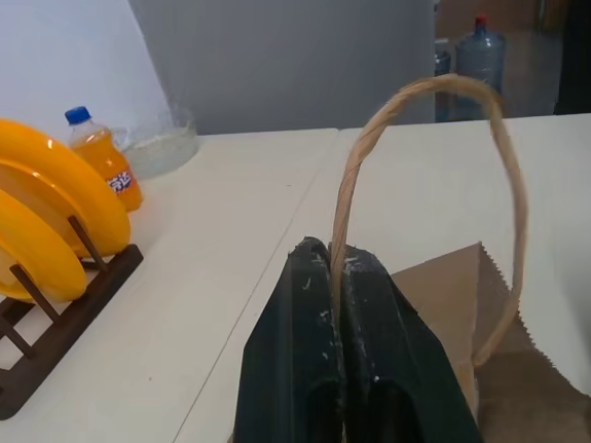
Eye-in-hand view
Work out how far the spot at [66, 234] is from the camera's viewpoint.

39.4 cm

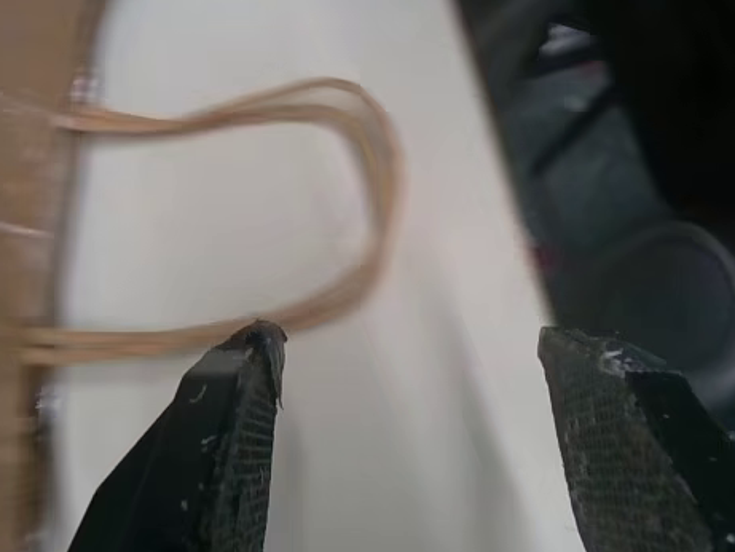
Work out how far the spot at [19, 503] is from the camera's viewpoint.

14.2 cm

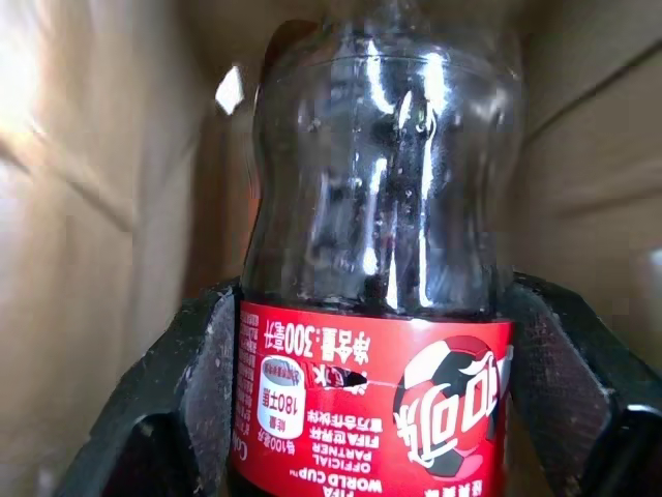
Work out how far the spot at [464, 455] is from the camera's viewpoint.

6.9 cm

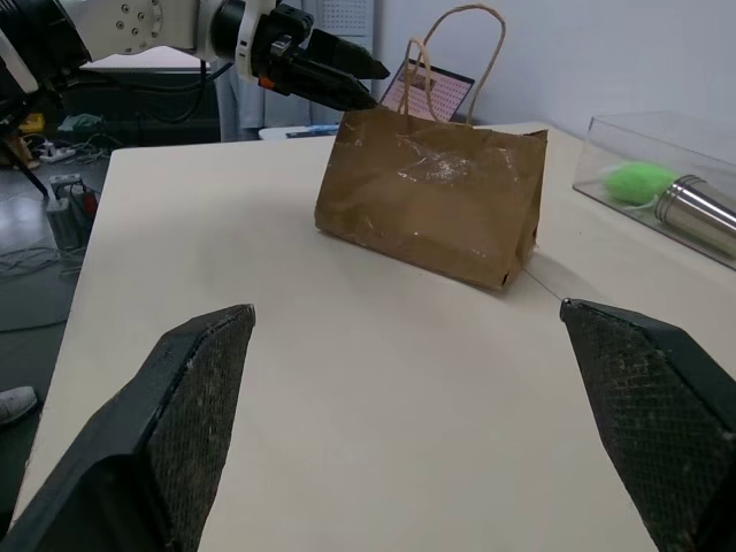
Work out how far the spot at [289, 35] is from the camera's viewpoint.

34.2 cm

